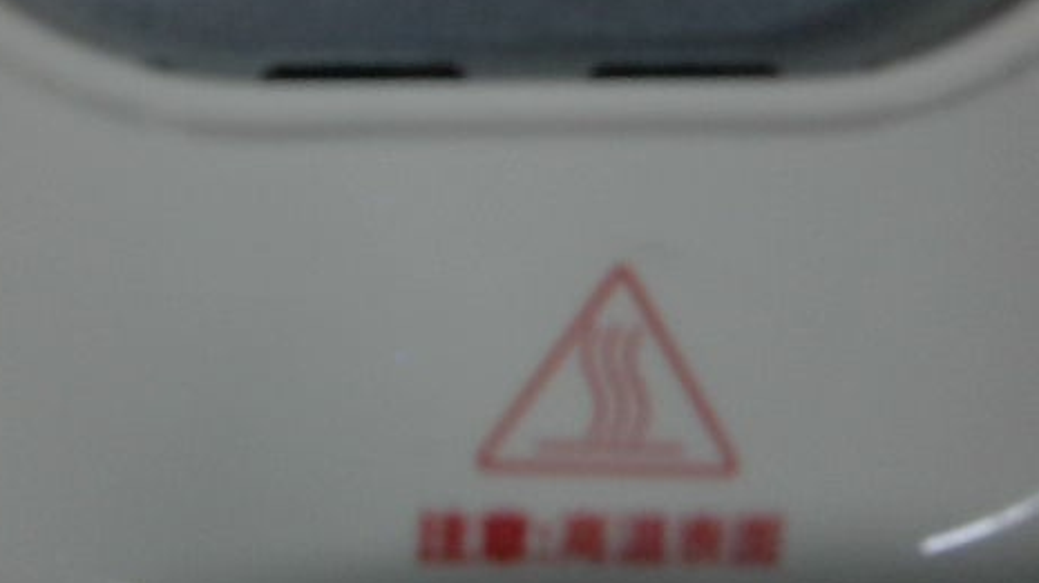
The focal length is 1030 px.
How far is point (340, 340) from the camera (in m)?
0.066
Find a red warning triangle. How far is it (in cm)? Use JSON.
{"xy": [613, 403], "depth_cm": 6.7}
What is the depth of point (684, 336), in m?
0.067
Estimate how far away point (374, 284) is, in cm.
6.7
